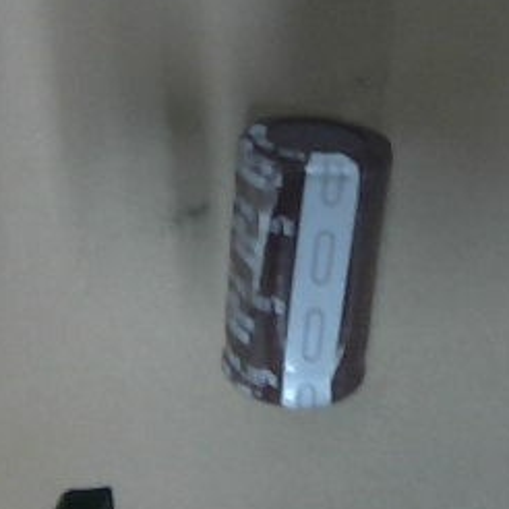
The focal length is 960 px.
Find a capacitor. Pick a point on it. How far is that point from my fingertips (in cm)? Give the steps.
Where the fingertips would meet: at (400, 506), depth: about 16.0 cm
Capacitor: at (313, 178), depth: about 17.2 cm
Ahead = object depth - fingertip depth = 17.2 - 16.0 = 1.2 cm
Right of the fingertips: about -1.5 cm
Down from the fingertips: about -5.5 cm
Straight-line distance = sqrt(ahead^2 + right^2 + down^2) = sqrt(1.2^2 + (-1.5)^2 + (-5.5)^2) = 5.8 cm
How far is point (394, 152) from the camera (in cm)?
20.0
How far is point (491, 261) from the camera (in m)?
0.207
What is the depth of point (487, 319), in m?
0.211
